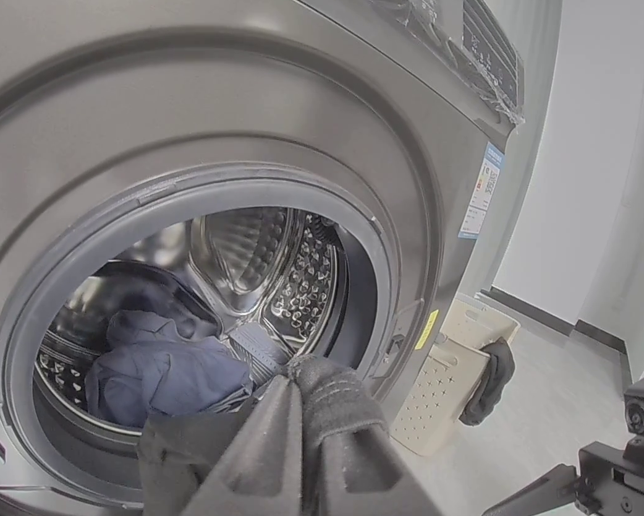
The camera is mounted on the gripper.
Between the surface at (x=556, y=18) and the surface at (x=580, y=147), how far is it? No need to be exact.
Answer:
The distance is about 1.0 meters.
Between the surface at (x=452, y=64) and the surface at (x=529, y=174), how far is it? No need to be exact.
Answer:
The distance is about 2.4 meters.
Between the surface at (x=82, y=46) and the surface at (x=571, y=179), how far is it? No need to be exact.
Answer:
The distance is about 2.6 meters.
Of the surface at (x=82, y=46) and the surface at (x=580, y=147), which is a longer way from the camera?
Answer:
the surface at (x=580, y=147)
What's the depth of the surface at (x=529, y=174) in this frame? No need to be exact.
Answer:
It's 2.1 meters away.
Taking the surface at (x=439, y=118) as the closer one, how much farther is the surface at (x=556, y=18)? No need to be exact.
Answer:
The surface at (x=556, y=18) is farther by 1.4 meters.
